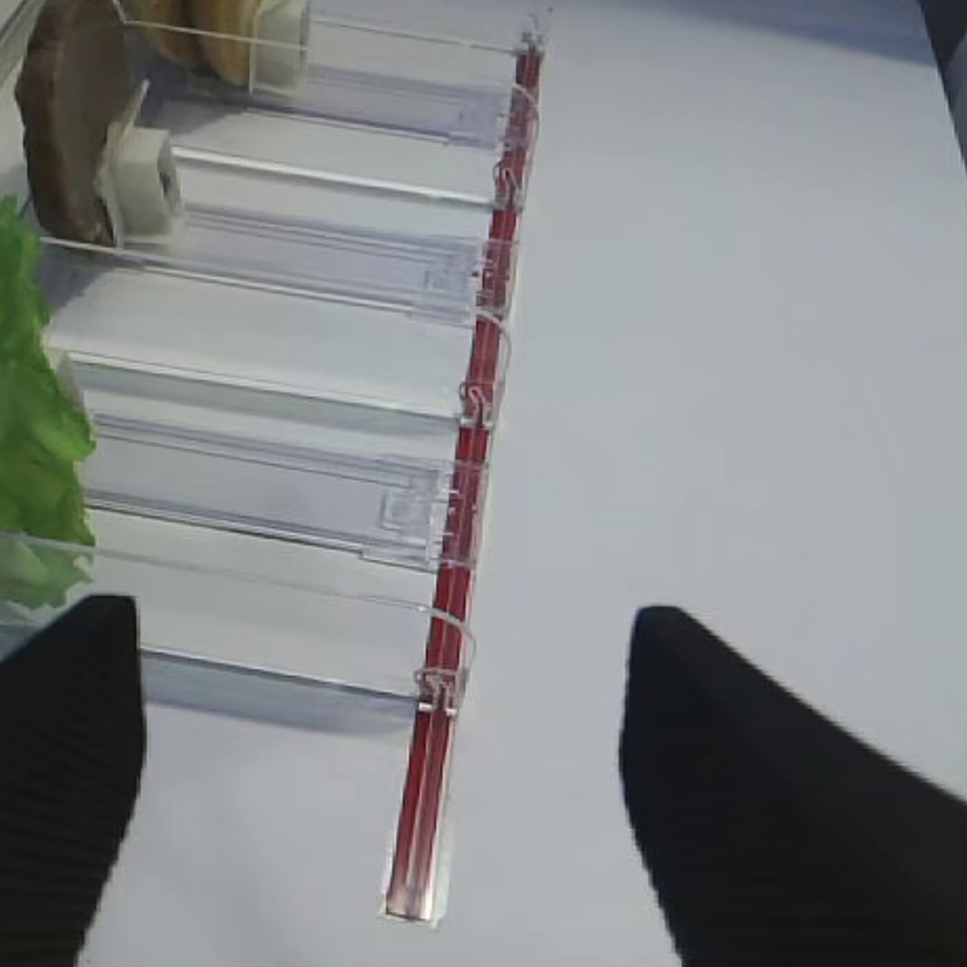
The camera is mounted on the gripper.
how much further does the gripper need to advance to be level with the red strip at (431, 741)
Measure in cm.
Approx. 13.2 cm
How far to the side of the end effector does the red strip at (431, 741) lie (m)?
0.011 m right
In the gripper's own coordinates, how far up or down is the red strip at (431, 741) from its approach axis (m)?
0.116 m down
